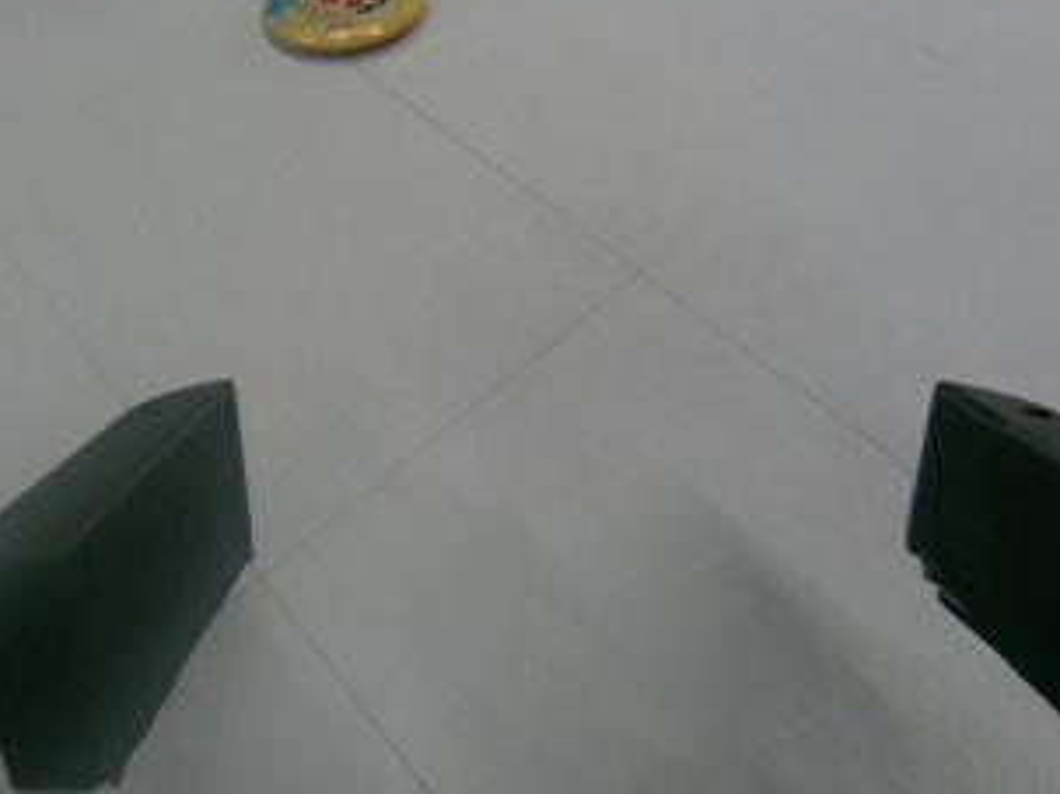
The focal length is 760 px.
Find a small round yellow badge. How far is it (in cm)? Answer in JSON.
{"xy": [348, 1], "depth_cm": 19.7}
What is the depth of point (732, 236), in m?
0.161
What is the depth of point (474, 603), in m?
0.121
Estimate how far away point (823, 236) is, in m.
0.161
